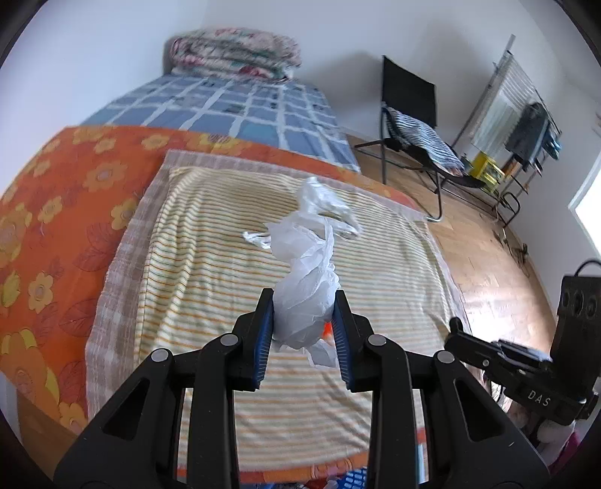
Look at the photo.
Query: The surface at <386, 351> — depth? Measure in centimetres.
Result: 6.8 centimetres
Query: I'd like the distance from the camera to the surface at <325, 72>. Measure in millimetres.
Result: 1373 millimetres
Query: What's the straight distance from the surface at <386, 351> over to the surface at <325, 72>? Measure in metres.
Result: 1.803 metres
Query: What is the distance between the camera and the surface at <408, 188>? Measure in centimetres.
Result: 147.7 centimetres
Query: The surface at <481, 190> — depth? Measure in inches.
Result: 79.5 inches
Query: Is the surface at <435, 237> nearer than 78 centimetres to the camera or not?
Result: no
